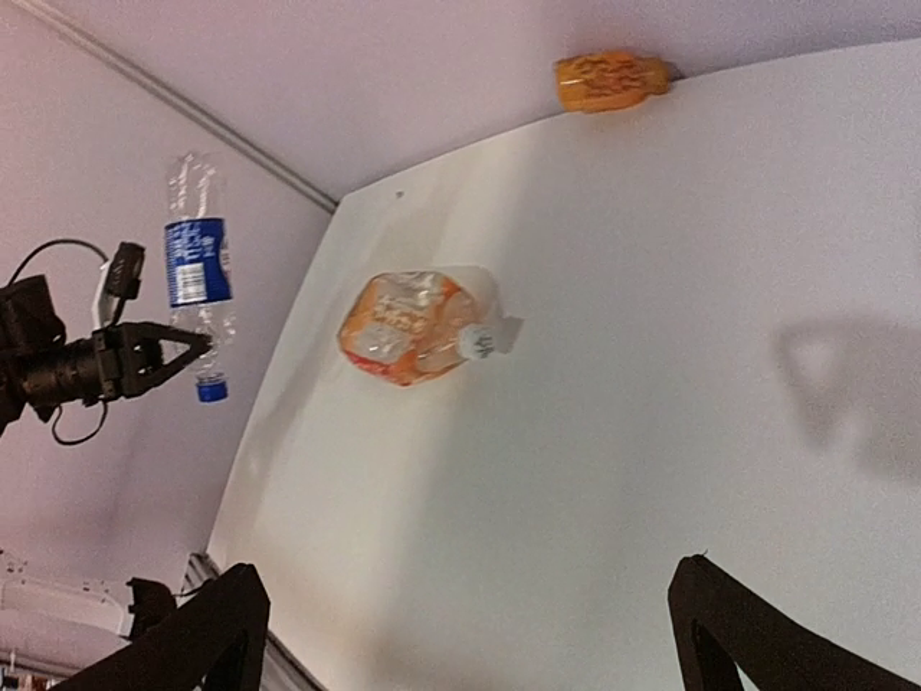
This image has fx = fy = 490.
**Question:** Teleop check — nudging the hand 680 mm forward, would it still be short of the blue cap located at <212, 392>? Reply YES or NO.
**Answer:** NO

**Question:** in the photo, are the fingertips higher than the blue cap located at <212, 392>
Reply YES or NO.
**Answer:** NO

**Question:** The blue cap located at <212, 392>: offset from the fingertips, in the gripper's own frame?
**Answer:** Left: 244 mm / down: 138 mm / forward: 314 mm

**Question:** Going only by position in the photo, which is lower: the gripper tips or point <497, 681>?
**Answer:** Point <497, 681>

